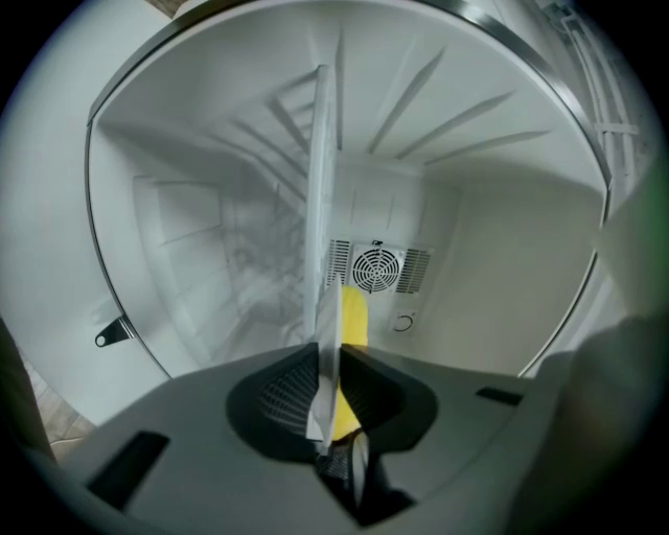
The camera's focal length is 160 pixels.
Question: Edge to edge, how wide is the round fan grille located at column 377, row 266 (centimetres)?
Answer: Approx. 8.1 cm

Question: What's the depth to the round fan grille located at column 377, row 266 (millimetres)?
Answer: Approx. 254 mm

